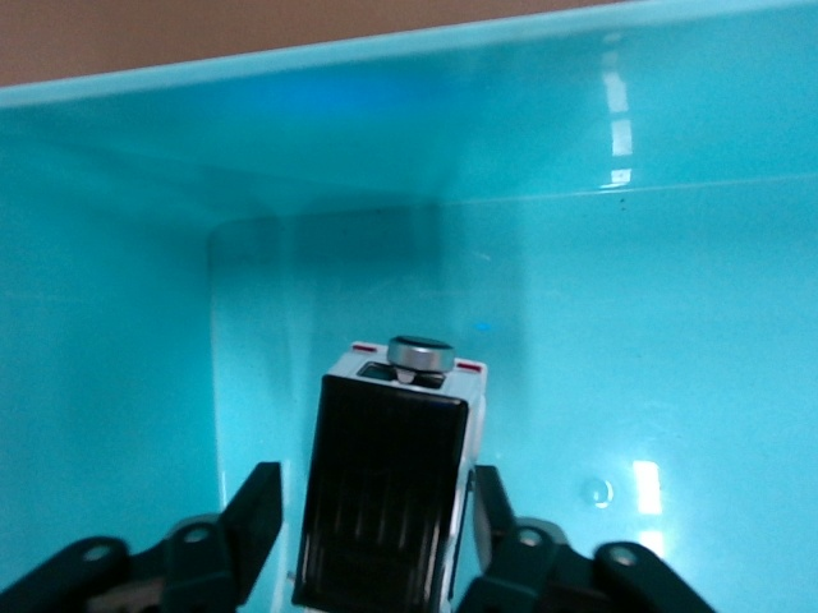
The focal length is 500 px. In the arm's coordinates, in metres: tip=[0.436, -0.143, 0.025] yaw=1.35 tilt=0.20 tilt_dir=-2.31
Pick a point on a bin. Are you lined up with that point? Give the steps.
Bin: pixel (569, 194)
Going straight down, the gripper lands at: (379, 488)
Gap right in the image ≈ 0.068 m
Gap up in the image ≈ 0.104 m
Image right, in the arm's axes = (cos(yaw), sin(yaw)) = (cos(1.35), sin(1.35)) = (0.219, 0.976)
Image up, in the arm's axes = (-sin(yaw), cos(yaw)) = (-0.976, 0.219)
Move = gap right * image right + gap up * image up = 0.068 * (0.219, 0.976) + 0.104 * (-0.976, 0.219) = (-0.087, 0.089) m
New position = tip + move = (0.436, -0.143) + (-0.087, 0.089) = (0.349, -0.054) m
Length of the move = sqrt((-0.087)^2 + 0.089^2) = 0.124 m
Lined up (within 0.02 m)? 0.124 >= 0.02, so no
